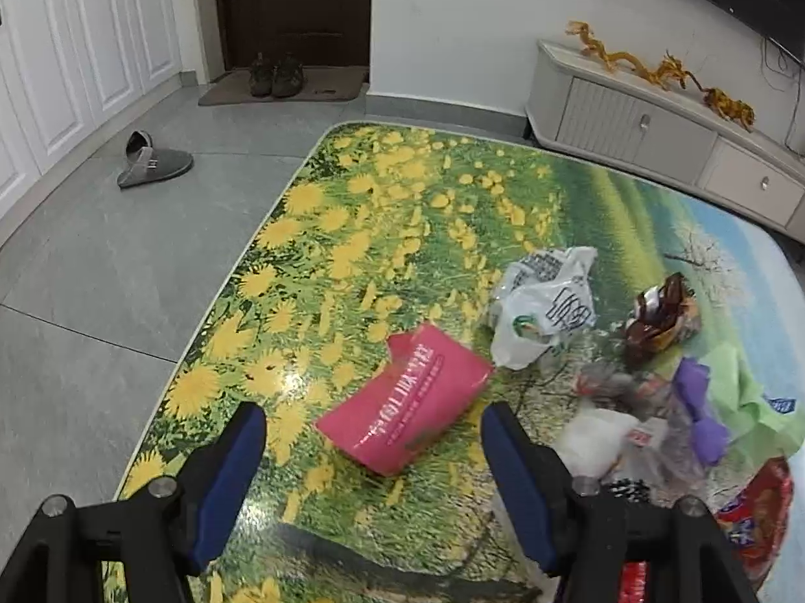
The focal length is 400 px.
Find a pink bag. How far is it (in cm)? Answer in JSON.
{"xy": [406, 401], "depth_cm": 16.2}
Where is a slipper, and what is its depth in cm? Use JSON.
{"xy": [153, 164], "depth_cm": 113.2}
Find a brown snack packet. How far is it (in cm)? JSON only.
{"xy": [662, 317], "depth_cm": 19.4}
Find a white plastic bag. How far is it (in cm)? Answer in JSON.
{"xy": [549, 307], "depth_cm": 18.2}
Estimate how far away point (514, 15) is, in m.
1.032
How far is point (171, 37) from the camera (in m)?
1.573
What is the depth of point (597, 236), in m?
0.288
